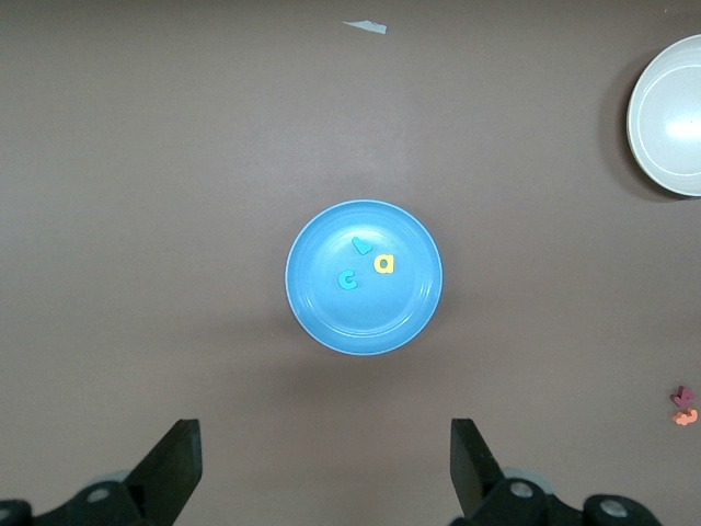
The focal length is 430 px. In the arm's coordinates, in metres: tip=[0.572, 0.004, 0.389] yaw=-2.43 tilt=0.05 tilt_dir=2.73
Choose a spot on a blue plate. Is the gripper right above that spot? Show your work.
Blue plate: pixel (364, 273)
Spot straight below the gripper: (340, 277)
Offset right in the image ≈ 0.032 m
Offset up in the image ≈ 0.004 m
Image right, in the arm's axes = (cos(yaw), sin(yaw)) = (cos(-2.43), sin(-2.43)) = (-0.757, -0.653)
Image up, in the arm's axes = (-sin(yaw), cos(yaw)) = (0.653, -0.757)
Move = offset right × image right + offset up × image up = 0.032 × (-0.757, -0.653) + 0.004 × (0.653, -0.757) = (-0.022, -0.024) m
New position = tip + move = (0.572, 0.004) + (-0.022, -0.024) = (0.550, -0.020) m
Length of the move = √((-0.022)² + (-0.024)²) = 0.033 m
Lined up (within 0.02 m)? 0.033 ≥ 0.02, so no
